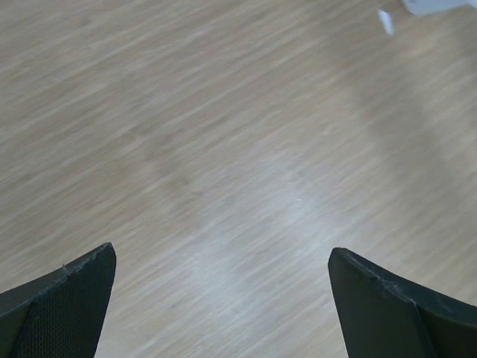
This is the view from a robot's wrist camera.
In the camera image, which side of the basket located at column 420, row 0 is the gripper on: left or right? left
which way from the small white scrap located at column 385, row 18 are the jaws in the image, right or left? left
